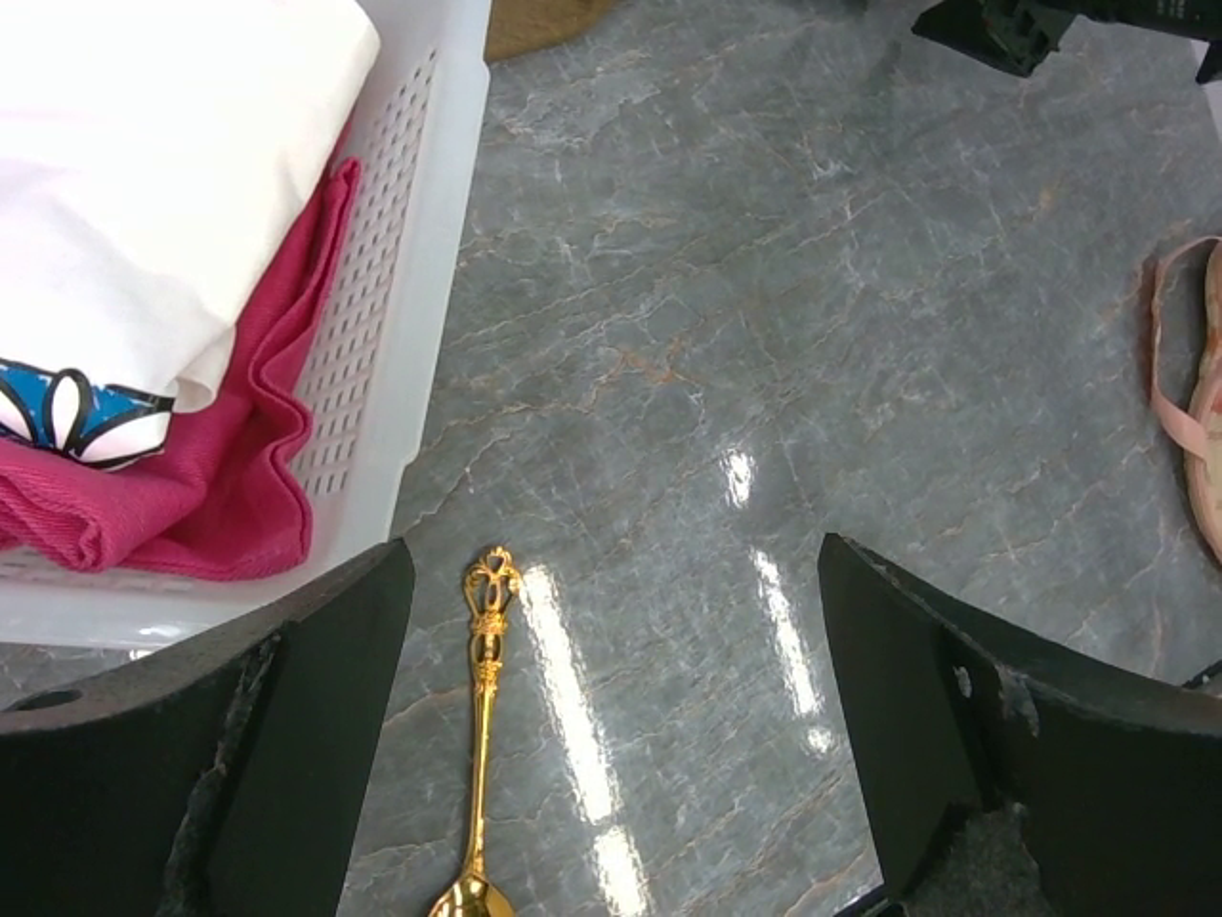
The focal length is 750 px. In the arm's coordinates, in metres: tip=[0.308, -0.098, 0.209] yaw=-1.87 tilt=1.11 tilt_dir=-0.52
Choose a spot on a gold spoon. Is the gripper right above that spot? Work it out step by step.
Gold spoon: at (489, 583)
Where the gripper would land: (441, 583)
Gap right in the picture ~ 0.022 m
Gap up in the picture ~ 0.000 m
Picture right, in the arm's axes = (cos(yaw), sin(yaw)) = (cos(-1.87), sin(-1.87)) = (-0.295, -0.956)
Picture up, in the arm's axes = (-sin(yaw), cos(yaw)) = (0.956, -0.295)
Move = gap right * picture right + gap up * picture up = 0.022 * (-0.295, -0.956) + 0.000 * (0.956, -0.295) = (-0.006, -0.021) m
New position = tip + move = (0.308, -0.098) + (-0.006, -0.021) = (0.302, -0.119) m
Length of the move = sqrt((-0.006)**2 + (-0.021)**2) = 0.022 m
Lined up (within 0.02 m)? 0.022 >= 0.02, so no
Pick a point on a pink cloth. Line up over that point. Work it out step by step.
Pink cloth: at (214, 507)
Where the gripper would land: (441, 583)
Gap right in the picture ~ -0.086 m
Gap up in the picture ~ 0.024 m
Picture right, in the arm's axes = (cos(yaw), sin(yaw)) = (cos(-1.87), sin(-1.87)) = (-0.295, -0.956)
Picture up, in the arm's axes = (-sin(yaw), cos(yaw)) = (0.956, -0.295)
Move = gap right * picture right + gap up * picture up = -0.086 * (-0.295, -0.956) + 0.024 * (0.956, -0.295) = (0.048, 0.075) m
New position = tip + move = (0.308, -0.098) + (0.048, 0.075) = (0.356, -0.023) m
Length of the move = sqrt(0.048**2 + 0.075**2) = 0.089 m
Already lined up (within 0.02 m)? 0.089 >= 0.02, so no
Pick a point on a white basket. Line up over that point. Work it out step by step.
White basket: at (417, 115)
Where the gripper would land: (441, 583)
Gap right in the picture ~ -0.030 m
Gap up in the picture ~ 0.160 m
Picture right, in the arm's axes = (cos(yaw), sin(yaw)) = (cos(-1.87), sin(-1.87)) = (-0.295, -0.956)
Picture up, in the arm's axes = (-sin(yaw), cos(yaw)) = (0.956, -0.295)
Move = gap right * picture right + gap up * picture up = -0.030 * (-0.295, -0.956) + 0.160 * (0.956, -0.295) = (0.162, -0.019) m
New position = tip + move = (0.308, -0.098) + (0.162, -0.019) = (0.470, -0.117) m
Length of the move = sqrt(0.162**2 + (-0.019)**2) = 0.163 m
Already lined up (within 0.02 m)? 0.163 >= 0.02, so no
